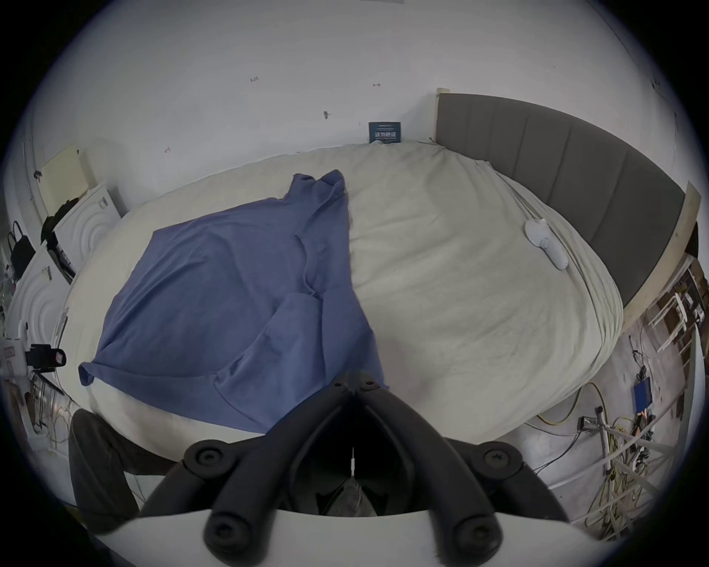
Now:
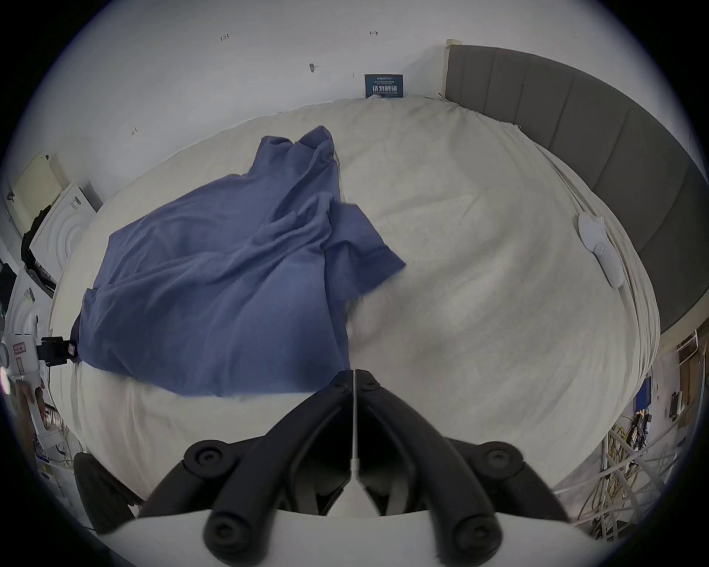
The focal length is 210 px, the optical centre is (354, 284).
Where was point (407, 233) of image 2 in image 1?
[389, 236]
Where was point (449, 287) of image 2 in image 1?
[412, 262]
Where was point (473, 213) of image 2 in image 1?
[434, 225]
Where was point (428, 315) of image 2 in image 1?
[398, 274]
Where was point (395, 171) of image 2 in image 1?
[385, 201]
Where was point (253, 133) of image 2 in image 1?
[280, 168]
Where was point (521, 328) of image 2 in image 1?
[462, 284]
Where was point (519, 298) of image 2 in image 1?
[461, 269]
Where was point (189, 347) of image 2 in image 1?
[245, 294]
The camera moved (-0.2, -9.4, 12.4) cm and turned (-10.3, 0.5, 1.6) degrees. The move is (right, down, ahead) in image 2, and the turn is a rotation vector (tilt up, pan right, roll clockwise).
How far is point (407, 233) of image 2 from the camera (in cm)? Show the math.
Match in image 1: (389, 236)
Lens distortion: small
Corrected for the turn = (389, 236) rotated by (10.3, -0.5, -1.6) degrees = (387, 193)
Shift in y = 193 - 233 = -40 px
Pixels from centre = 193 - 284 = -91 px
Depth = (focal length * move down - pixels from centre * move ahead) / shift = (210 * (-9.4) - (-91) * 12.4) / (-40) = (-1974 - (-1128.4)) / (-40) = -845.6 / (-40) = 21.1 cm
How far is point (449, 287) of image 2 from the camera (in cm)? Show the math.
Match in image 1: (412, 262)
Lens distortion: small
Corrected for the turn = (412, 262) rotated by (10.3, -0.5, -1.6) degrees = (411, 221)
Shift in y = 221 - 287 = -66 px
Pixels from centre = 221 - 284 = -63 px
Depth = (focal length * move down - pixels from centre * move ahead) / shift = (210 * (-9.4) - (-63) * 12.4) / (-66) = (-1974 - (-781.2)) / (-66) = -1192.8 / (-66) = 18.1 cm
